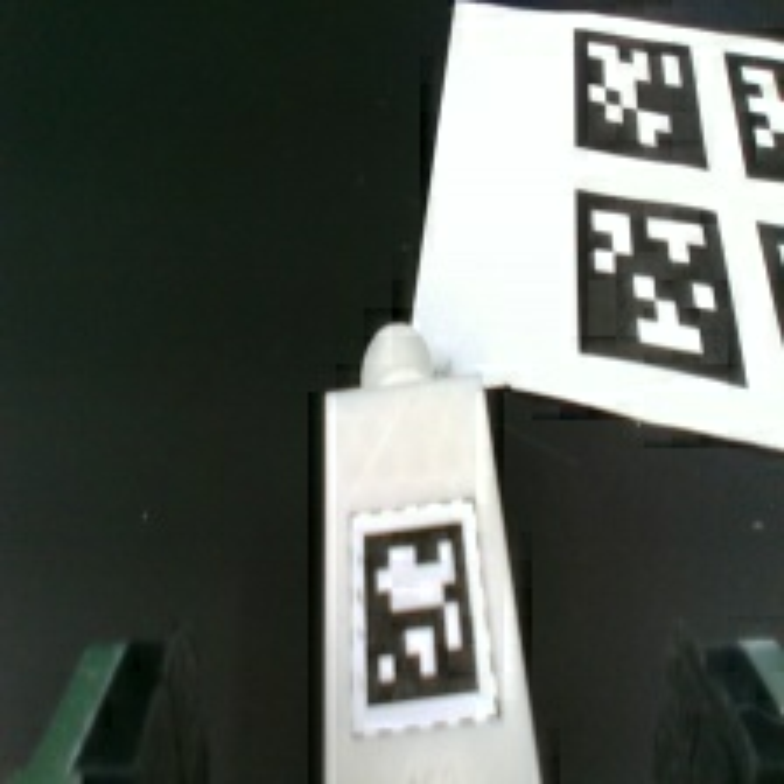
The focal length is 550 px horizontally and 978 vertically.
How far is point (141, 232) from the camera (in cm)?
19.8
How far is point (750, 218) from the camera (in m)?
0.19
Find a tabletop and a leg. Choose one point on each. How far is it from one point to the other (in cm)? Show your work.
Tabletop: at (176, 316), depth ≈ 18.1 cm
Leg: at (414, 474), depth ≈ 11.2 cm
Difference in the image plane ≈ 7.9 cm
Depth difference = 18.1 - 11.2 = 6.9 cm
Straight-line distance = √(difference in the image plane² + depth difference²) = √(7.9² + 6.9²) = 10.5 cm
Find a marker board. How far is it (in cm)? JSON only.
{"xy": [526, 211], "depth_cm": 19.6}
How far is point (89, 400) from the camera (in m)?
0.17
